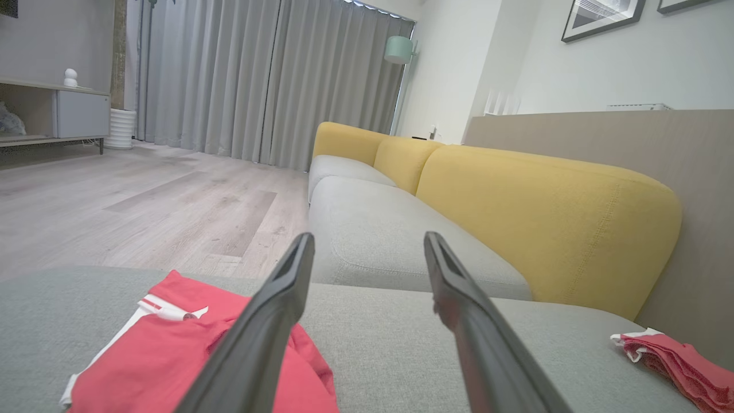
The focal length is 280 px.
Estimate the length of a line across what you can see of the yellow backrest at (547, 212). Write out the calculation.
True size: about 41.5 cm
Opposite edges: (531, 291), (558, 158)
Size in the image = sqrt((558 - 531)^2 + (291 - 158)^2) = 136 px
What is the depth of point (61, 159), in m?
1.847
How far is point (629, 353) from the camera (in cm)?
38.2
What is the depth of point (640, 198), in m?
0.644
